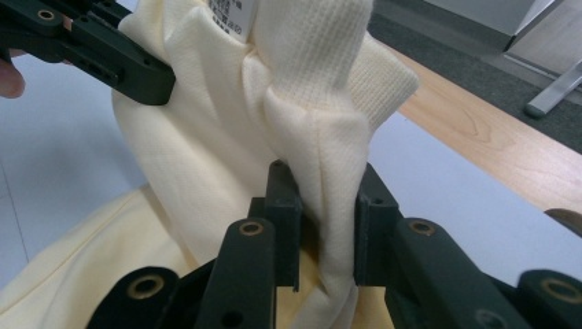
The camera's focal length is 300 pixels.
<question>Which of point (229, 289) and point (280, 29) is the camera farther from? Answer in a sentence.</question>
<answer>Comparing point (229, 289) with point (280, 29), the object at greater depth is point (280, 29).</answer>
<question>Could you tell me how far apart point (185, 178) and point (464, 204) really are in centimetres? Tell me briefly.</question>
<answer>Straight-line distance, point (185, 178) to point (464, 204): 19.9 centimetres.</answer>
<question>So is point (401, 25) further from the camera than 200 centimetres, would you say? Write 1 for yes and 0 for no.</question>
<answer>0</answer>
